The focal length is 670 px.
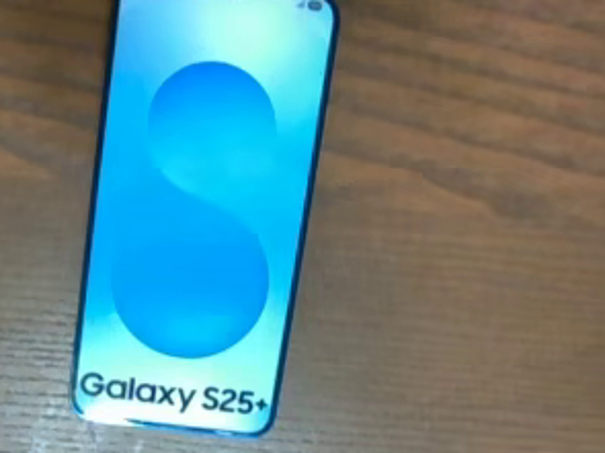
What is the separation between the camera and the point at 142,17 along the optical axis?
0.218 meters

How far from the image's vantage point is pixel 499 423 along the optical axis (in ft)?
0.886

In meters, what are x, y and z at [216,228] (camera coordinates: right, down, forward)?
(-0.030, 0.001, 0.230)

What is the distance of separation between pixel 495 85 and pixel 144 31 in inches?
4.96

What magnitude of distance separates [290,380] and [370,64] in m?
0.118

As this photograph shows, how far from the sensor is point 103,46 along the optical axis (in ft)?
0.737

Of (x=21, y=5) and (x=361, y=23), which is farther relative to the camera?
(x=361, y=23)

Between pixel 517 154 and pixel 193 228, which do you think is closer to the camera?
pixel 193 228

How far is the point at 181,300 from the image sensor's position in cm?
23.0

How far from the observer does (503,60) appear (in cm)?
25.6

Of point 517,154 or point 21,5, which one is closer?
point 21,5

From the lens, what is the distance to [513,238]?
26.3cm

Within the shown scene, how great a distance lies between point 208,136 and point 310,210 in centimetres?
4.7

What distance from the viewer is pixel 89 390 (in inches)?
8.93

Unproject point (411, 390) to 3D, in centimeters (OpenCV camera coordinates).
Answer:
(4.1, 6.3, 26.1)

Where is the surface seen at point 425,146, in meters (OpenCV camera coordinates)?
(0.043, -0.028, 0.253)

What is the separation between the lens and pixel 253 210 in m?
0.232

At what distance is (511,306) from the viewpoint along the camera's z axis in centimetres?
26.6

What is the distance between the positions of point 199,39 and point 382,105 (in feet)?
0.227

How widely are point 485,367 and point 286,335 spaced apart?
0.267 ft

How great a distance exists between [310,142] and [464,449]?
136 mm
